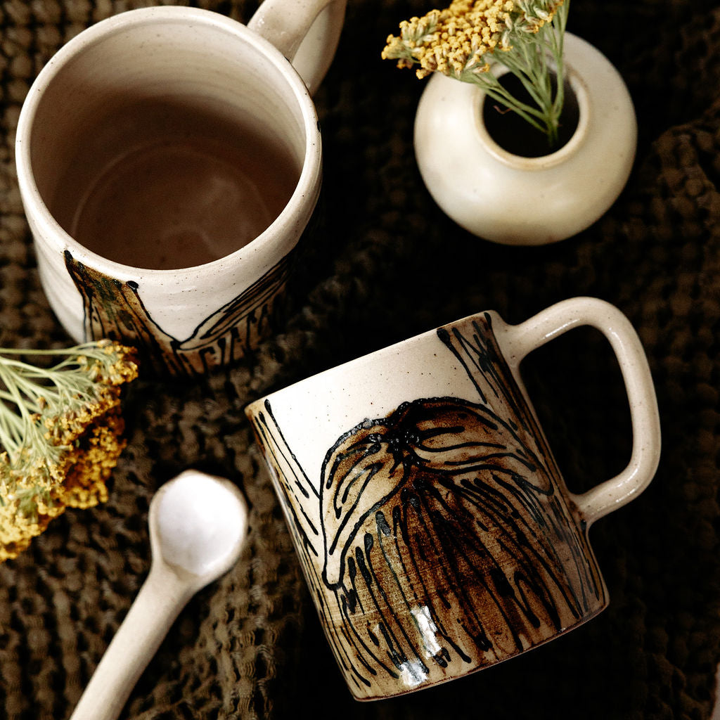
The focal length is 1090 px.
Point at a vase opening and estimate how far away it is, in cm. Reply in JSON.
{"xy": [522, 129], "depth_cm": 38.1}
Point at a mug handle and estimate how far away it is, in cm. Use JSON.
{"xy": [632, 382], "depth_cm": 33.0}
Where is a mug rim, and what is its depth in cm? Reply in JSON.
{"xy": [147, 18], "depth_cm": 31.7}
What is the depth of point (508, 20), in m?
0.308
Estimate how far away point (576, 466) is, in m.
0.377
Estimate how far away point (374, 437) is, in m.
0.303
